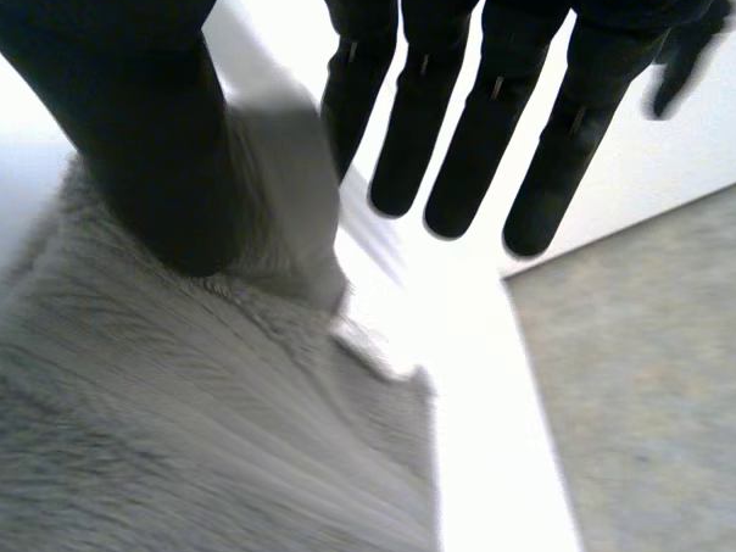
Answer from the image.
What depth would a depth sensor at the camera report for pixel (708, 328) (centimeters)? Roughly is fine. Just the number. 63
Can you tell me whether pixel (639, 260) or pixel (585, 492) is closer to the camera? pixel (585, 492)
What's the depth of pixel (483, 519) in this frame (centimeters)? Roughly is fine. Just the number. 33
